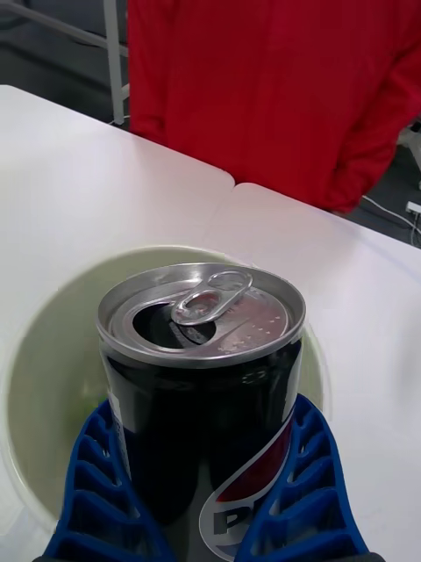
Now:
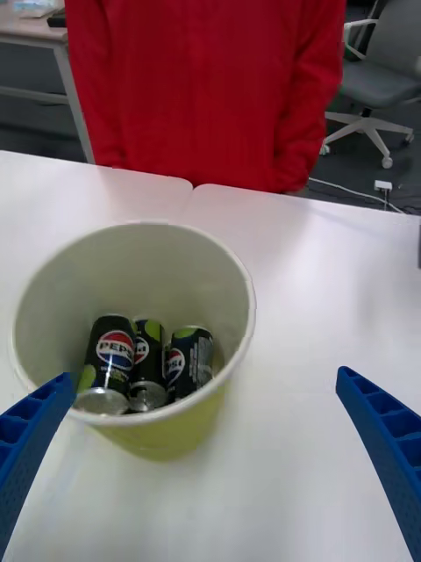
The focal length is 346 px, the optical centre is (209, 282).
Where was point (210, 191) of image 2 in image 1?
[252, 193]
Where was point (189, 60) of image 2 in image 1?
[268, 40]
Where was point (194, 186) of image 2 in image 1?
[236, 183]
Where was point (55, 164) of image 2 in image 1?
[86, 123]
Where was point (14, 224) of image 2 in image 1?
[29, 186]
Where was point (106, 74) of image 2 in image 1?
[166, 33]
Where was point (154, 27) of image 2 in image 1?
out of view
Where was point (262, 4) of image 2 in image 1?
out of view
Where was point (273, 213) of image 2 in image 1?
[317, 235]
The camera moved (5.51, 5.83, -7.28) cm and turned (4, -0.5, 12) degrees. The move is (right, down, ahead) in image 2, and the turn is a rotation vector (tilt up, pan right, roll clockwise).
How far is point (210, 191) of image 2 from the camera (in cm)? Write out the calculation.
In image 1: (252, 193)
Lens distortion: small
Corrected for the turn = (252, 193) rotated by (-4, 0.5, -12) degrees = (238, 211)
Shift in x = 238 - 210 = 28 px
Pixels from centre = 238 - 209 = 29 px
Depth = (focal length * move right - pixels from centre * move ahead) / shift = (346 * 5.51 - 29 * (-7.28)) / 28 = (1906.46 - (-211.12)) / 28 = 2117.58 / 28 = 75.6 cm
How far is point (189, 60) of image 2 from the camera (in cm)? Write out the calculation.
In image 1: (268, 40)
Lens distortion: small
Corrected for the turn = (268, 40) rotated by (-4, 0.5, -12) degrees = (221, 67)
Shift in x = 221 - 189 = 32 px
Pixels from centre = 221 - 209 = 12 px
Depth = (focal length * move right - pixels from centre * move ahead) / shift = (346 * 5.51 - 12 * (-7.28)) / 32 = (1906.46 - (-87.36)) / 32 = 1993.82 / 32 = 62.3 cm
